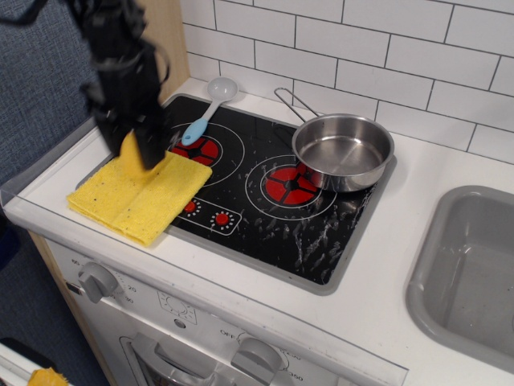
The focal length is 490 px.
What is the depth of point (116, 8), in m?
0.384
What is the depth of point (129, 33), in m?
0.385
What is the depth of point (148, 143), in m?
0.429
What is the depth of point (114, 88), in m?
0.407
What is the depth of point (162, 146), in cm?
46.0
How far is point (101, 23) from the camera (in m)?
0.368
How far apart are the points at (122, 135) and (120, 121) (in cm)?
3.1
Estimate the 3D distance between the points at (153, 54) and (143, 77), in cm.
2.2
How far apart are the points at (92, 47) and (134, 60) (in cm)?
3.3
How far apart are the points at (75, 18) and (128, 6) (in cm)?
4.3
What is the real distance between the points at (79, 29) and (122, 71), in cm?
4.4
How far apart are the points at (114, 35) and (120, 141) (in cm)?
12.3
